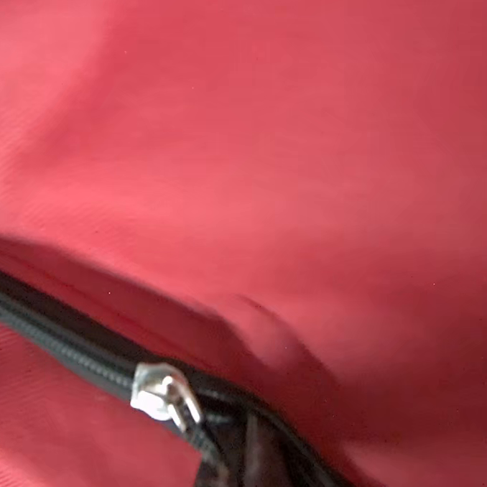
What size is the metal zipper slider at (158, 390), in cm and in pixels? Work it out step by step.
Real size ≈ 1.5 cm
Endpoints: (134, 379), (201, 410)
Apparent size = √((201 - 134)² + (410 - 379)²) = 74 px
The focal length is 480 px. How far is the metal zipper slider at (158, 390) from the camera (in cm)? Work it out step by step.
Depth = focal length × real size / apparent size = 480 × 1.5 / 74 = 9.7 cm
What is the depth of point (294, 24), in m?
0.08
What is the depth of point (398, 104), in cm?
8.0
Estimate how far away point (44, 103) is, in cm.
9.4
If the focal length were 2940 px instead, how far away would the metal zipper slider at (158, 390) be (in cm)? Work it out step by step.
Depth = focal length × real size / apparent size = 2940 × 1.5 / 74 = 59.6 cm
